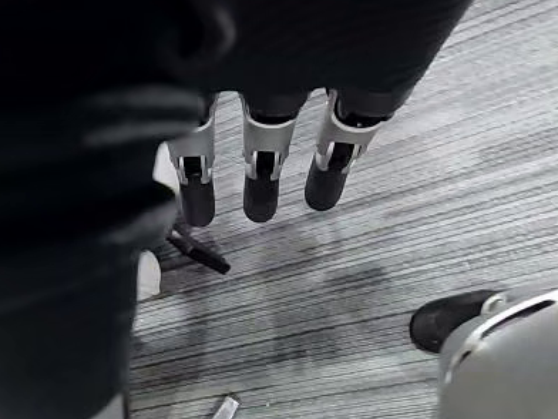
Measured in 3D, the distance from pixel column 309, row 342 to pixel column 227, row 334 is twelve centimetres.
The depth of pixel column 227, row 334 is fifty-nine centimetres.
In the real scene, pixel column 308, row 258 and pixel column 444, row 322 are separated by eighteen centimetres, point to point.
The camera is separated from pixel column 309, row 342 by fifty-six centimetres.
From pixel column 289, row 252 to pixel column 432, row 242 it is eighteen centimetres.
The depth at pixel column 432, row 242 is fifty-four centimetres.
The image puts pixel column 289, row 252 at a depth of fifty-nine centimetres.
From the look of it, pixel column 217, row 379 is fifty-eight centimetres from the camera.
